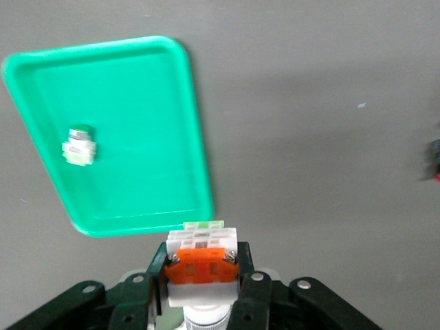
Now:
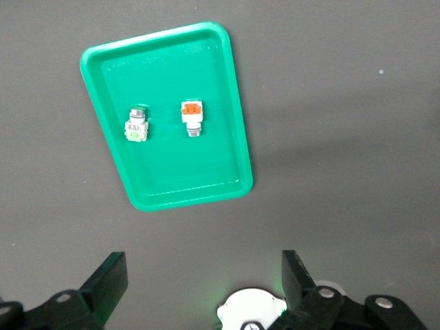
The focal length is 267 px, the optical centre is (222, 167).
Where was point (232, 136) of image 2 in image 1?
[190, 162]
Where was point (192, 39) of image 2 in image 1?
[143, 52]
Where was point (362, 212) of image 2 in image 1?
[330, 244]
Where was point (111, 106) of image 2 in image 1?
[48, 122]
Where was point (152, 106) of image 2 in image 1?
[99, 126]
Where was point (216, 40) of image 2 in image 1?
[171, 57]
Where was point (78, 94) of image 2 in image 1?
[9, 106]
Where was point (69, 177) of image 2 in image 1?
[4, 196]
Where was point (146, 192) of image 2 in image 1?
[94, 216]
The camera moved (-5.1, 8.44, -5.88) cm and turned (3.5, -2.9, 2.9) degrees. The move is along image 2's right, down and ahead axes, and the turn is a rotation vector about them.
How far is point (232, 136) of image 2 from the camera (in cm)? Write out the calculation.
In image 1: (190, 162)
Lens distortion: small
Without the rotation = (190, 162) rotated by (-3.5, 2.9, -2.9) degrees = (204, 180)
Shift in y = 180 - 136 = 44 px
Pixels from centre = 180 - 167 = 13 px
Depth = (focal length * move down - pixels from centre * move ahead) / shift = (267 * 8.44 - 13 * (-5.88)) / 44 = (2253.48 - (-76.44)) / 44 = 2329.92 / 44 = 53.0 cm
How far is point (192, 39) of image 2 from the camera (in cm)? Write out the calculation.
In image 1: (143, 52)
Lens distortion: small
Without the rotation = (143, 52) rotated by (-3.5, 2.9, -2.9) degrees = (154, 76)
Shift in x = 154 - 192 = -38 px
Pixels from centre = 154 - 222 = -68 px
Depth = (focal length * move right - pixels from centre * move ahead) / shift = (267 * (-5.1) - (-68) * (-5.88)) / (-38) = (-1361.7 - 399.84) / (-38) = -1761.54 / (-38) = 46.4 cm
